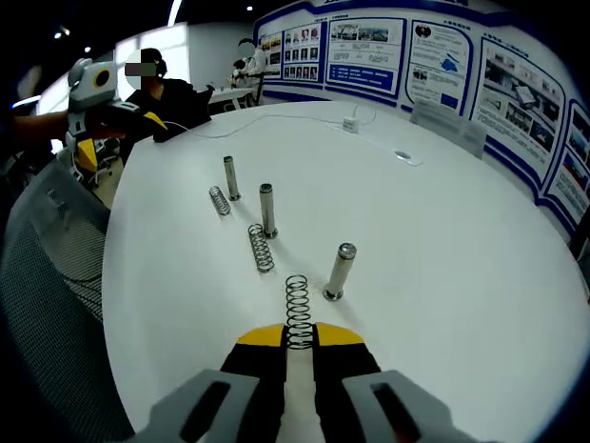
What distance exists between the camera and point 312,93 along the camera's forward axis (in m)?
2.732

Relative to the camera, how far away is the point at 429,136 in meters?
0.647

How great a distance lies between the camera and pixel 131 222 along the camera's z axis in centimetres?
22.0

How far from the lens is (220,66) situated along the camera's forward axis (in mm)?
3246

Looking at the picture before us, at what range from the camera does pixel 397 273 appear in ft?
0.563

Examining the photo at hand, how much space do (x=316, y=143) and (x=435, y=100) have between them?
193.8 centimetres

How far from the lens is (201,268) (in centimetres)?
17.3

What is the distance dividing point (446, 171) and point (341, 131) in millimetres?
300

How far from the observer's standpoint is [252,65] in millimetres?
1981

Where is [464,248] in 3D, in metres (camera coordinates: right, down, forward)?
(0.227, 0.033, 0.196)

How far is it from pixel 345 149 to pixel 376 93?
2.194 m

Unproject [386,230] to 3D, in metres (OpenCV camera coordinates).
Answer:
(0.107, 0.009, 0.217)

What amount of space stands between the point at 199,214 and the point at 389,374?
0.245 meters

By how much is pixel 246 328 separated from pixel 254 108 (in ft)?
2.889

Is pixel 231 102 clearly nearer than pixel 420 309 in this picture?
No

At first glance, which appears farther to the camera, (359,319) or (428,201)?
(428,201)

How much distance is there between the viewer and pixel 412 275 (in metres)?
0.169

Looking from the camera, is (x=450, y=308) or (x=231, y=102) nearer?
(x=450, y=308)

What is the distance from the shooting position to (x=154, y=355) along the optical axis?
0.103 meters

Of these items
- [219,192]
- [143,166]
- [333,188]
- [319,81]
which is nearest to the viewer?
[219,192]

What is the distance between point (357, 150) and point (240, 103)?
2.296 meters

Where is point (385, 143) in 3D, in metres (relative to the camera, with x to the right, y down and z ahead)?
(0.237, -0.209, 0.463)

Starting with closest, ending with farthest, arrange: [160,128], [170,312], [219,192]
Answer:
[170,312], [219,192], [160,128]
